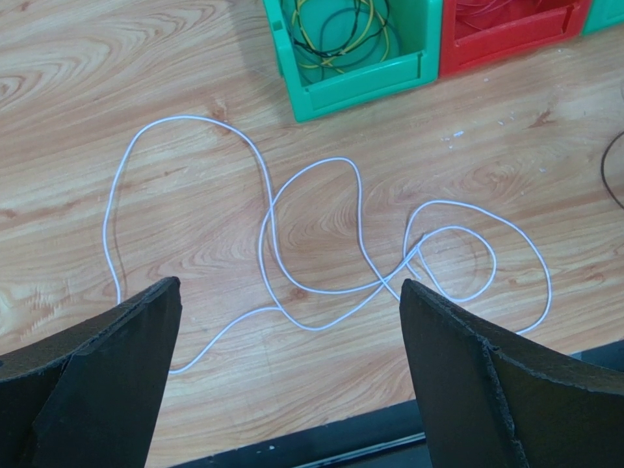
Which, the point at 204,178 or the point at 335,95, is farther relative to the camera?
the point at 204,178

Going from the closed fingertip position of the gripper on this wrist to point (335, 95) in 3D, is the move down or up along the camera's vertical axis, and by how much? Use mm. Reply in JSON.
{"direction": "up", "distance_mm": 130}

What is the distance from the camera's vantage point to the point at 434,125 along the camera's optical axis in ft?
1.234

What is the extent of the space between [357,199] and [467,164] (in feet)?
0.329

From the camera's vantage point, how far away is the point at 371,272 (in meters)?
0.371

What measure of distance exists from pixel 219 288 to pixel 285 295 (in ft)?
0.191

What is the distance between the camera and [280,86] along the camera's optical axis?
375 millimetres

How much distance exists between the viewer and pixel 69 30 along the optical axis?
1.223 ft

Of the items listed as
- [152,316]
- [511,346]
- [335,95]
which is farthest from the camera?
[335,95]

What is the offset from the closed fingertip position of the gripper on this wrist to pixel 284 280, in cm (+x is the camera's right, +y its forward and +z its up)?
(-1.7, 22.1, -2.0)

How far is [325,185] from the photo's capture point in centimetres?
37.3

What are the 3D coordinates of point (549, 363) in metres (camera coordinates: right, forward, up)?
(0.044, 0.079, -0.024)

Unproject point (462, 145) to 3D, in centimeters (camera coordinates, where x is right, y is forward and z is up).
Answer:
(13.1, 37.6, 7.8)

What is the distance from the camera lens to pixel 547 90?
37.9 centimetres

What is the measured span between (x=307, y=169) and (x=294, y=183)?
0.054 ft

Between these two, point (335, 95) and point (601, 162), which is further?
point (601, 162)

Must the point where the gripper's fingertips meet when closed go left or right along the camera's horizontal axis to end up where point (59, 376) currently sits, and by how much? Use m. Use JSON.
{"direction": "left", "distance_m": 0.035}

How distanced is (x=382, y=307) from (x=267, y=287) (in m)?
0.102

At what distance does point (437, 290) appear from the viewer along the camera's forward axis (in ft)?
1.220

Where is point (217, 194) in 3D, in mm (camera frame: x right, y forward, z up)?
(-84, 371, 35)

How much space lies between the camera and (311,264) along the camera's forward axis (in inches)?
14.59

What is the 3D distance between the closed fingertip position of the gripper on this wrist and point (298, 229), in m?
0.224

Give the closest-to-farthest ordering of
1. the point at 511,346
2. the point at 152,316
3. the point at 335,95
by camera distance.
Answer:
the point at 511,346 < the point at 152,316 < the point at 335,95

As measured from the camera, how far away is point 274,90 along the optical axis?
375 mm

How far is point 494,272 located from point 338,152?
17.1 cm

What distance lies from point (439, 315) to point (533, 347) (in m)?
0.025

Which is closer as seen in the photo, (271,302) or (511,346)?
(511,346)
